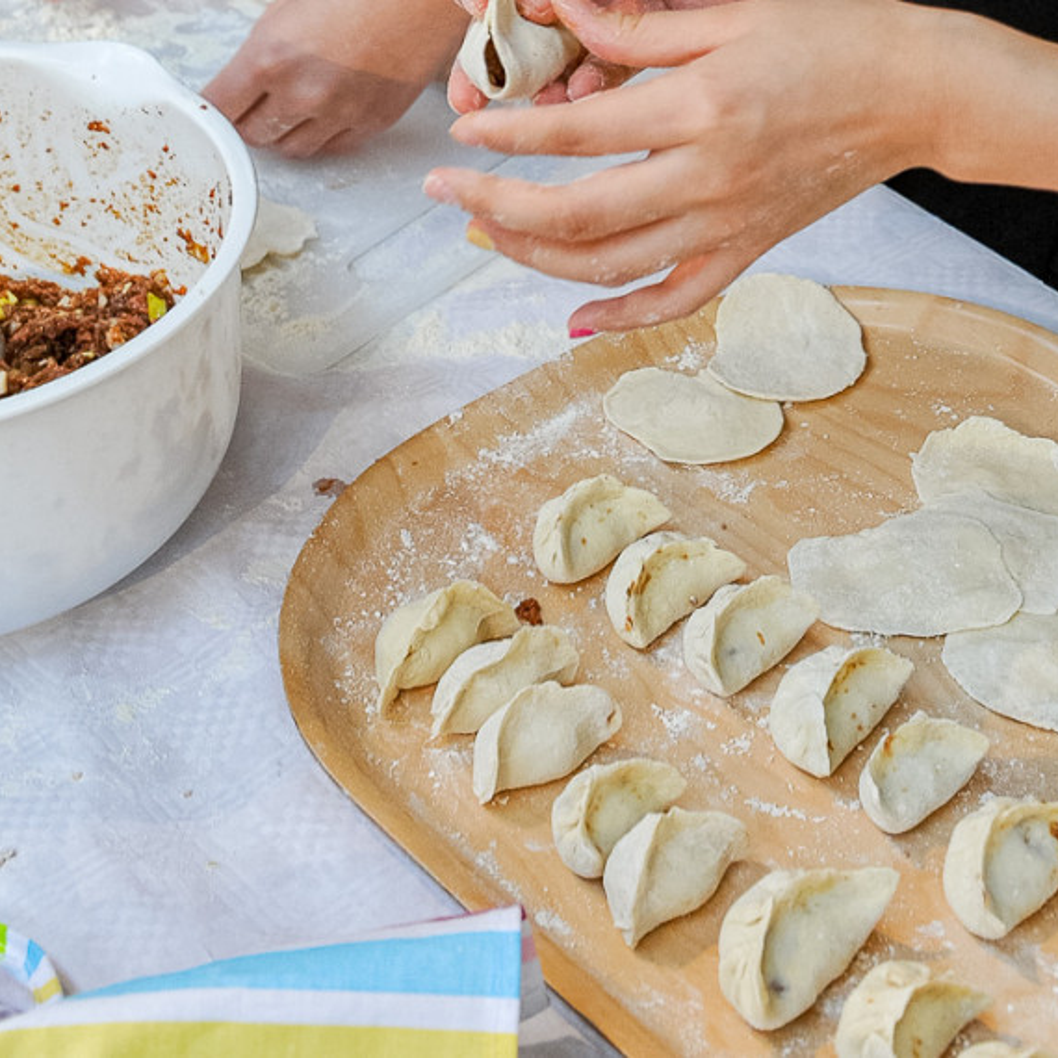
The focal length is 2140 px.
The round dough wrapper located at <910, 576> — real length, in m? -> about 0.086 m
Estimate the true distance between the folded dumpling located at <1018, 858> and the round dough wrapper located at <910, 576>. (in m) -> about 0.140 m
Depth estimate for the folded dumpling located at <1018, 858>, please. (in m) -> about 0.708 m
